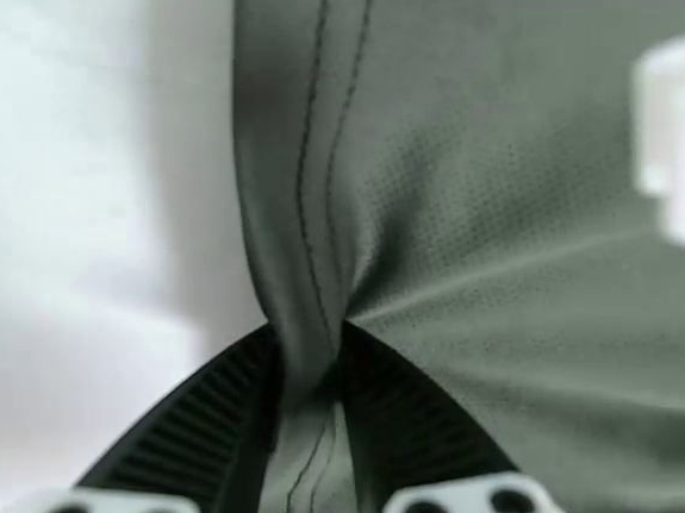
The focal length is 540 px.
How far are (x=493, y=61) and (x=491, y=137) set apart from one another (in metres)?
0.015

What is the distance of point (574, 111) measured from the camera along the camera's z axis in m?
0.116

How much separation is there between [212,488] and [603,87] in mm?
107

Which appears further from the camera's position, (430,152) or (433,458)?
(430,152)

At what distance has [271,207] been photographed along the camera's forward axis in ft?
0.400

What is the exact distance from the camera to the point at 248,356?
4.35 inches

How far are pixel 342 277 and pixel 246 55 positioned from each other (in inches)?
2.11

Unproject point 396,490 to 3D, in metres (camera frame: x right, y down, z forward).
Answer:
(0.008, 0.035, 0.080)

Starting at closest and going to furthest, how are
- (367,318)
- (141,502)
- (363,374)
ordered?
(141,502) → (363,374) → (367,318)

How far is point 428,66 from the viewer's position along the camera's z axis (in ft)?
0.368

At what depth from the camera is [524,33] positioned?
0.110m

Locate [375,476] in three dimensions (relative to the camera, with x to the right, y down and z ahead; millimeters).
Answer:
(5, 34, 82)

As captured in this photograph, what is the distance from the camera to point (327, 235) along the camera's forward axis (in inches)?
4.93

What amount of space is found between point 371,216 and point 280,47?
0.041 metres

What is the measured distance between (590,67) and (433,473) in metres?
0.087

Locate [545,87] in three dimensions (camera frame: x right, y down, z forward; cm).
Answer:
(4.2, -3.5, 11.4)

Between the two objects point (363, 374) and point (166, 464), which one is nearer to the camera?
point (166, 464)

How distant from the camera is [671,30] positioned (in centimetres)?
10.8

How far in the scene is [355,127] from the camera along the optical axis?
0.116m

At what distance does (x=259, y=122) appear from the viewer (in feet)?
0.381

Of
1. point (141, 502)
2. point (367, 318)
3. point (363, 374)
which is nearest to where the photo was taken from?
point (141, 502)
